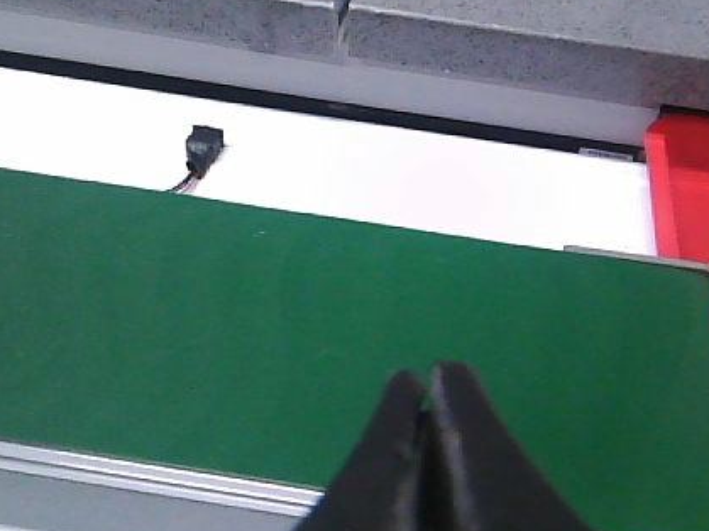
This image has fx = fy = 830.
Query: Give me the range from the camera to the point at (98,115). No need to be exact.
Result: Looks like 60 cm.
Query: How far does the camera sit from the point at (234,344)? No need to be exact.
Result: I'd say 37 cm.
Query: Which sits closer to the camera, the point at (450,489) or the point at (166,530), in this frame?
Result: Closer: the point at (450,489)
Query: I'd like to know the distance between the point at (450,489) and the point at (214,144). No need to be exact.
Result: 50 cm
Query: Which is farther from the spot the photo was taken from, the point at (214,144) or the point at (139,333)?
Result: That's the point at (214,144).
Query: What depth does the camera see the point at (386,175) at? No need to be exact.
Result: The point at (386,175) sits about 56 cm away.
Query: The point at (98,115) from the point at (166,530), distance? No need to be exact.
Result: roughly 34 cm
